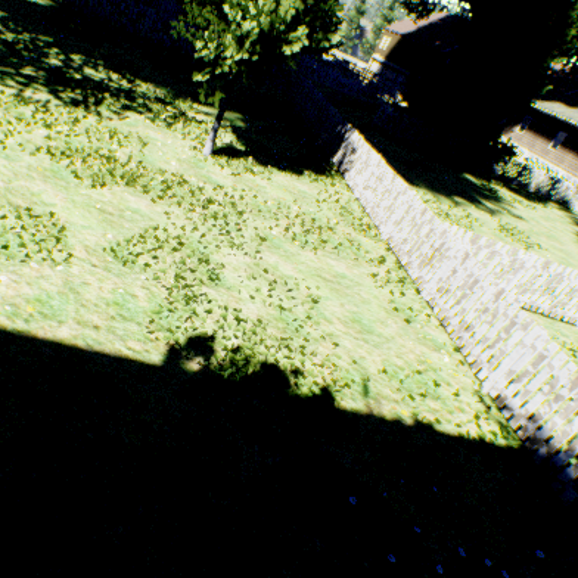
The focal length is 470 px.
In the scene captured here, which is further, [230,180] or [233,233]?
[230,180]

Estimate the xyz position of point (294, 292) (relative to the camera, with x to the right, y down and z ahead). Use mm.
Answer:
(42, 67, 7781)

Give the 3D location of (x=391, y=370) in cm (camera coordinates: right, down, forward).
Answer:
(145, 120, 713)

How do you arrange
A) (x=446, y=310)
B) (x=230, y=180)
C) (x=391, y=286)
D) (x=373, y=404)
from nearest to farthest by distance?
1. (x=373, y=404)
2. (x=446, y=310)
3. (x=391, y=286)
4. (x=230, y=180)

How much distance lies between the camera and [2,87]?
1017cm

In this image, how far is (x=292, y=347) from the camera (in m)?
6.50

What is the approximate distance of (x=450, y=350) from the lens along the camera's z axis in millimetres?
8409

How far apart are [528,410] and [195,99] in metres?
14.8

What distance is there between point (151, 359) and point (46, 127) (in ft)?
20.9

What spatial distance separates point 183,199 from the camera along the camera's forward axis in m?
8.85

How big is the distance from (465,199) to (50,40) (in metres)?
16.6

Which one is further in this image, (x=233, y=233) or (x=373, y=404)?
(x=233, y=233)

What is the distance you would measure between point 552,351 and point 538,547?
2.58m

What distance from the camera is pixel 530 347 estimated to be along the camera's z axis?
23.8 ft

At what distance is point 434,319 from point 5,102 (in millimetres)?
9421

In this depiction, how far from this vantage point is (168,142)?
36.3 feet

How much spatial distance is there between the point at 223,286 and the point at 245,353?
1460mm

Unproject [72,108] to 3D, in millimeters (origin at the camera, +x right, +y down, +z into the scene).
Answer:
(-5177, -4305, 10717)

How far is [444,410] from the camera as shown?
22.6 feet

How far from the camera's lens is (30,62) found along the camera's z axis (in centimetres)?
1223

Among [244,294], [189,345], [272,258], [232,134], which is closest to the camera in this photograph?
[189,345]

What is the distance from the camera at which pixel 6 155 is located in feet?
24.1

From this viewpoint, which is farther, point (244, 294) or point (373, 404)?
point (244, 294)
